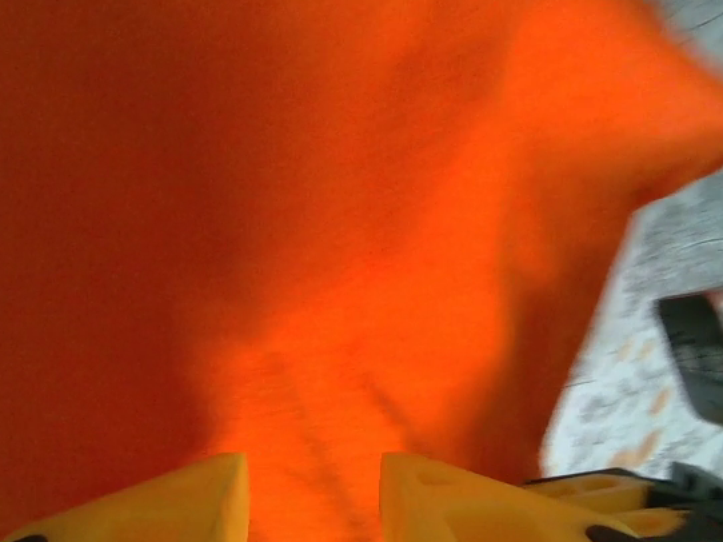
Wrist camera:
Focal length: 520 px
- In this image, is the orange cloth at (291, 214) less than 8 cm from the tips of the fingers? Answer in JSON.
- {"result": true}
